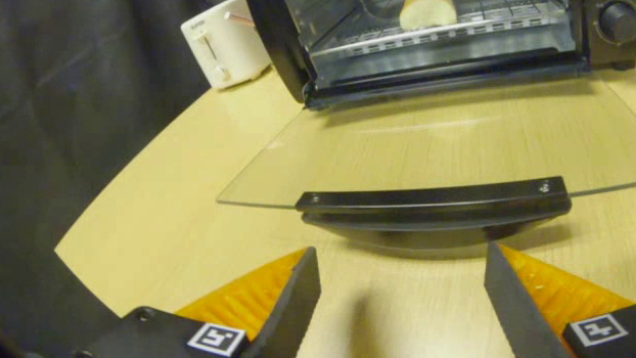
From where the camera sits, does the small white appliance @ column 224, row 43 lie nearer than the black door handle @ column 435, row 200? Yes or no?
Answer: no
How far away from the viewer does the spot at pixel column 615, row 126 sit? Reply in plain English.
Answer: Roughly 181 mm.
Work out how far the wooden table @ column 405, row 345 is from the camera's viewpoint. Reply in plain English.
Answer: I'd say 156 mm.
Give me the direct distance from the spot at pixel column 611, row 270 to the black door handle @ column 435, row 200. Reply in plain English.
Answer: It comes to 113 mm.
